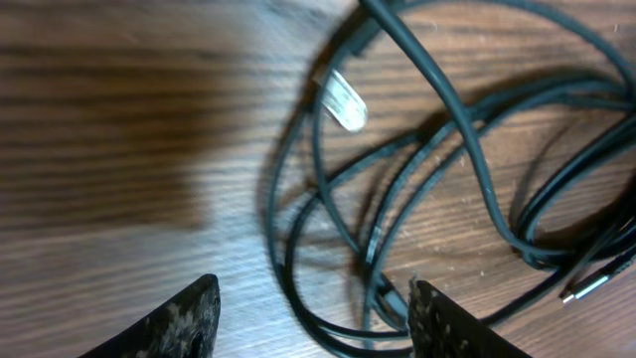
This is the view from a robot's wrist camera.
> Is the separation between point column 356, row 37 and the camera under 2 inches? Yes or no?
no
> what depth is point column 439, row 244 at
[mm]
150 millimeters
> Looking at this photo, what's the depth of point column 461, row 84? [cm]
12.2 centimeters
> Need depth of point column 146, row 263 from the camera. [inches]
4.3 inches
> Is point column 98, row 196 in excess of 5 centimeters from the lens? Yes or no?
yes
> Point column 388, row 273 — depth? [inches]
5.8 inches
